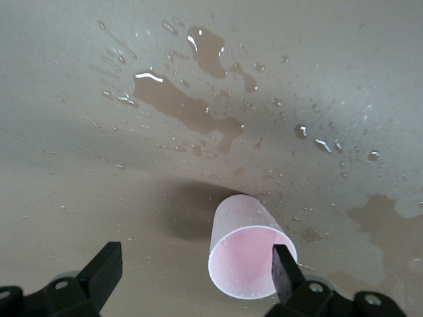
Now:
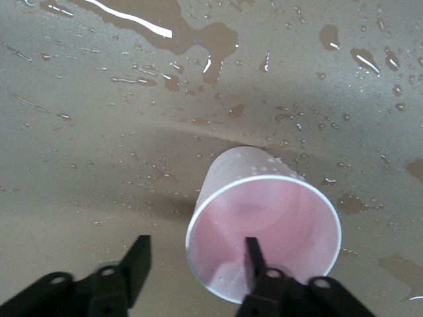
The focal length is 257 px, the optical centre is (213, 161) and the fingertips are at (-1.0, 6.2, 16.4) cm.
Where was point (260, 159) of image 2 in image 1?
[253, 210]
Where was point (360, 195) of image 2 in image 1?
[317, 229]
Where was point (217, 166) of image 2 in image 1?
[225, 210]
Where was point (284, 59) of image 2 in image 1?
[271, 141]
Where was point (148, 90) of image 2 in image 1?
[181, 154]
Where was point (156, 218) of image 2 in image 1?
[175, 238]
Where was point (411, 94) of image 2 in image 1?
[350, 168]
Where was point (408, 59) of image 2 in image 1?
[348, 147]
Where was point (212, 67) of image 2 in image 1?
[225, 143]
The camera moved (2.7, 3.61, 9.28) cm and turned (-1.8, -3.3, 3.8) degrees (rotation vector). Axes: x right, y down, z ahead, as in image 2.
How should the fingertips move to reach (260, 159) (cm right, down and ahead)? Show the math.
Match in image 1: (253, 210)
Lens distortion: small
Without the rotation = (253, 210) rotated by (1.8, 3.3, -3.8) degrees = (271, 199)
Disparity in y = 199 - 159 = 40 px
Pixels from centre = 199 - 161 = 38 px
Depth = (focal length * move down - pixels from centre * move ahead) / disparity = (257 * 3.61 - 38 * 9.28) / 40 = (927.77 - 352.64) / 40 = 575.13 / 40 = 14.4 cm
Right of the camera = (x - centre x) * depth / focal length = (260 - 213) * 14.4 / 257 = 2.6 cm
Down from the camera = (y - centre y) * depth / focal length = (159 - 161) * 14.4 / 257 = -0.1 cm
From the fingertips = (right, down, depth) - fingertips = (2.6, -0.1, 14.4) - (-1.0, 6.2, 16.4) = (3.6, -6.3, -2.0) cm
Between the fingers? no
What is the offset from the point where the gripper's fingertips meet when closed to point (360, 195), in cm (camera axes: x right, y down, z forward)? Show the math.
Match in image 1: (317, 229)
Lens distortion: small
Without the rotation = (317, 229) rotated by (1.8, 3.3, -3.8) degrees = (338, 214)
Disparity in x = 338 - 360 = -22 px
Pixels from centre = 338 - 213 = 125 px
Depth = (focal length * move right - pixels from centre * move ahead) / disparity = (257 * 2.7 - 125 * 9.28) / (-22) = (693.9 - 1160) / (-22) = -466.1 / (-22) = 21.2 cm
Right of the camera = (x - centre x) * depth / focal length = (360 - 213) * 21.2 / 257 = 12.1 cm
Down from the camera = (y - centre y) * depth / focal length = (195 - 161) * 21.2 / 257 = 2.8 cm
From the fingertips = (right, down, depth) - fingertips = (12.1, 2.8, 21.2) - (-1.0, 6.2, 16.4) = (13.1, -3.4, 4.8) cm
Between the fingers? no
